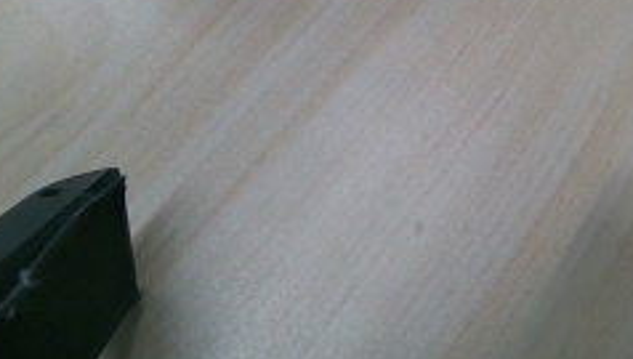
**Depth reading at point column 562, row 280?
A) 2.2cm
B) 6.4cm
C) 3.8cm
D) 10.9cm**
D)

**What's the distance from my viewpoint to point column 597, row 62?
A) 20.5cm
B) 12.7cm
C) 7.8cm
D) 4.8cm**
B)

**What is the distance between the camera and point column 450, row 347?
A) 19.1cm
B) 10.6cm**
B)

